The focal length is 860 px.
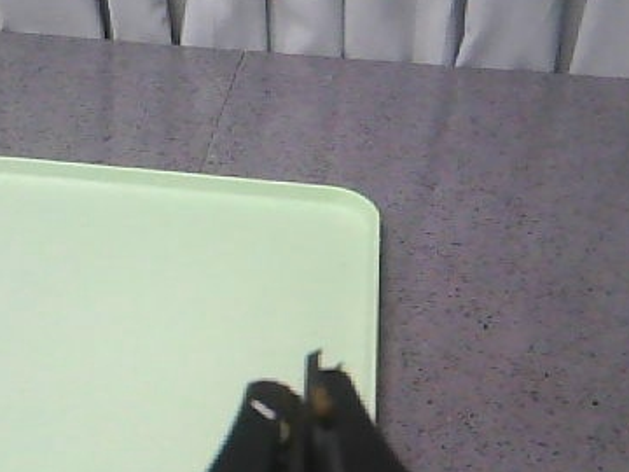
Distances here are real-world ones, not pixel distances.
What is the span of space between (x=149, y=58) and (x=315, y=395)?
68.3cm

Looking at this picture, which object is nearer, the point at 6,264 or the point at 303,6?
the point at 6,264

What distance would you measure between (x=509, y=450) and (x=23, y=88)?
48.2 centimetres

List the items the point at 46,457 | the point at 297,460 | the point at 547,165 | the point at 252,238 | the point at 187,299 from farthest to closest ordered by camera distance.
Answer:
the point at 547,165
the point at 252,238
the point at 187,299
the point at 46,457
the point at 297,460

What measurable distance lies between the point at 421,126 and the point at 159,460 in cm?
37.5

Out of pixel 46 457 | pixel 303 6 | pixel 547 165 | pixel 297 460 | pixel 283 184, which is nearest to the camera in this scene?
pixel 297 460

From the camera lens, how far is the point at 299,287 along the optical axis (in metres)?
0.488

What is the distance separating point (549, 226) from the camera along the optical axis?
1.848 feet

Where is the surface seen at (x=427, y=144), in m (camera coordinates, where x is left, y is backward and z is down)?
(-0.085, -0.648, -0.069)

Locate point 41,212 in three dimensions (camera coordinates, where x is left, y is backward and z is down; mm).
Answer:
(170, -531, -15)

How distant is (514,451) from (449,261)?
146 mm

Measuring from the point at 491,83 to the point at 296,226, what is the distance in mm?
291

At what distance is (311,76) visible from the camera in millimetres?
739

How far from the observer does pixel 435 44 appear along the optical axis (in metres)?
0.765

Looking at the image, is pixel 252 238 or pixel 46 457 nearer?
pixel 46 457

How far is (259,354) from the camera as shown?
1.448 feet

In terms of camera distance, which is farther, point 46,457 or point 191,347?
point 191,347

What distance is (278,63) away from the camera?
29.76 inches

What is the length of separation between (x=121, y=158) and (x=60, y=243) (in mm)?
115

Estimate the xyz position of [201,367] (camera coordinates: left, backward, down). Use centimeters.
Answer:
(5.6, -43.0, 6.6)

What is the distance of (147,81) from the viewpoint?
71.0 cm

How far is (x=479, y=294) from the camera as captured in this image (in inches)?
19.66

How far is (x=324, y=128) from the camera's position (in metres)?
0.660
